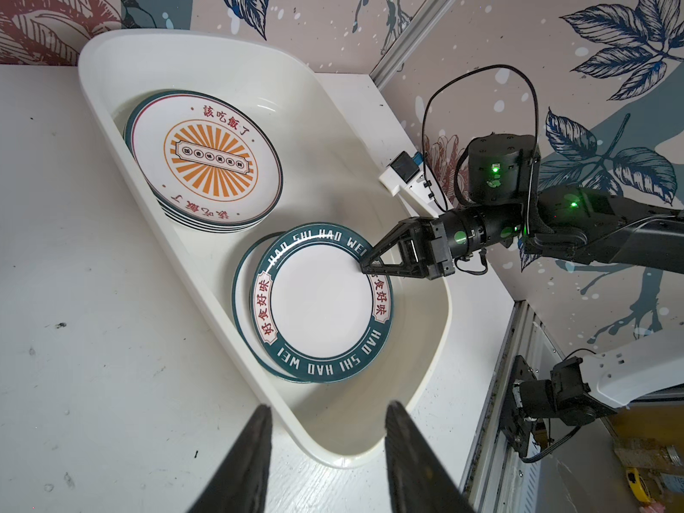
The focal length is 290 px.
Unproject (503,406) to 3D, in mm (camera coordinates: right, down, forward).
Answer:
(306, 267, 572)

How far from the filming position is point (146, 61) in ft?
0.988

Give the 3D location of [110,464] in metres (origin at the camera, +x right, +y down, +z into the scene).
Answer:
(-0.184, 0.154, 0.223)

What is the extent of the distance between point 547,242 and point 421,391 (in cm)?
21.2

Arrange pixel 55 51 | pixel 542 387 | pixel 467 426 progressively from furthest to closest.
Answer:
1. pixel 542 387
2. pixel 467 426
3. pixel 55 51

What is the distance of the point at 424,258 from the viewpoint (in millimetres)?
364

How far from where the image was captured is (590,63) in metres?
0.582

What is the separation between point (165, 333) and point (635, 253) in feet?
1.622

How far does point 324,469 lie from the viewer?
12.83 inches

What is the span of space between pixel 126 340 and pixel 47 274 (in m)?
0.084

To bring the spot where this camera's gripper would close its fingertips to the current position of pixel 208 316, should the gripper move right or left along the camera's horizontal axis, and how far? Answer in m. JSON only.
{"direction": "left", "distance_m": 0.107}

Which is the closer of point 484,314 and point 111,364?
point 111,364

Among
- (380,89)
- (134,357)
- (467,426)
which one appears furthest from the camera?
(380,89)

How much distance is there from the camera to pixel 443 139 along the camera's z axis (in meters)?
0.802

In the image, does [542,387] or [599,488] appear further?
[599,488]

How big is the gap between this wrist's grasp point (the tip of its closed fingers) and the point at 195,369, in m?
0.241

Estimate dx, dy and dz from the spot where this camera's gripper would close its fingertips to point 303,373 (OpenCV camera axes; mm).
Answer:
(-39, 74, 232)

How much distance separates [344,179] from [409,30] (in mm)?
511

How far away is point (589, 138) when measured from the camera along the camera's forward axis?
0.627 meters

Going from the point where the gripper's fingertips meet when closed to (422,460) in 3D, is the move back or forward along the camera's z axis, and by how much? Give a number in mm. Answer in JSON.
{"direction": "back", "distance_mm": 24}

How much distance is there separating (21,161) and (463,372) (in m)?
0.661

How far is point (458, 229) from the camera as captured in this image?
362mm

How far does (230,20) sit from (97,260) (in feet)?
1.237

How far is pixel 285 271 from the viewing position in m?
0.353

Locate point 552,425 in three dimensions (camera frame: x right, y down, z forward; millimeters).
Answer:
(456, 342, 658)

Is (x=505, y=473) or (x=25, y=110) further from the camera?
(x=505, y=473)

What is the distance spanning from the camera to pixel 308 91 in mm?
458
